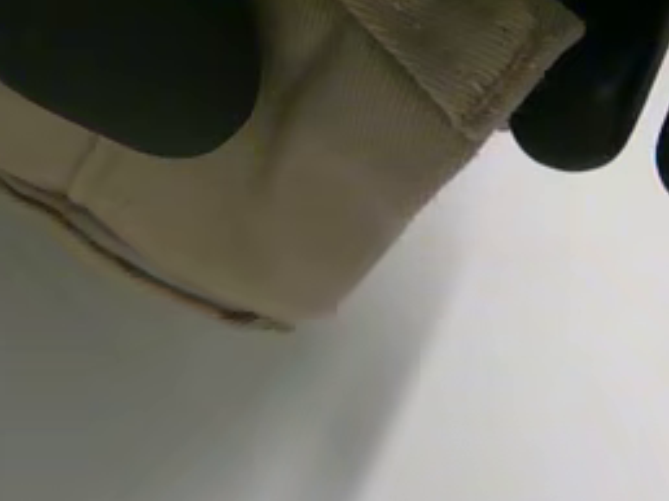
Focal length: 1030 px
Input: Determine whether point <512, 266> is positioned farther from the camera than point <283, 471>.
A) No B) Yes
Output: B) Yes
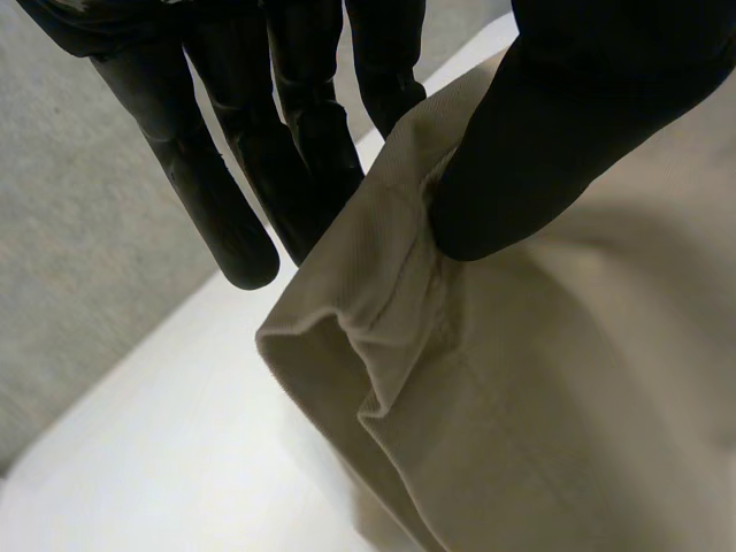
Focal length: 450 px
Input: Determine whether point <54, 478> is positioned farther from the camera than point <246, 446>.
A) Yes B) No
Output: A) Yes
